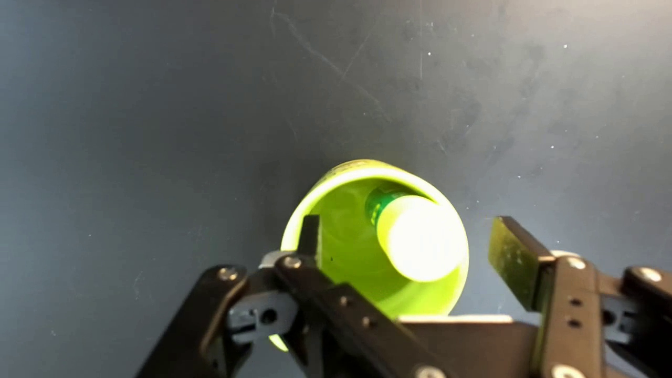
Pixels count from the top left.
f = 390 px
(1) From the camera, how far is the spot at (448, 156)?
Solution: 26.5cm
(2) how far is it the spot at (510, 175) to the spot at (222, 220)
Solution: 20.5cm
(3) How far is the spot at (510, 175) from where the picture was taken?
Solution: 26.5cm
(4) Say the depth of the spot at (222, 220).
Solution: 27.7cm
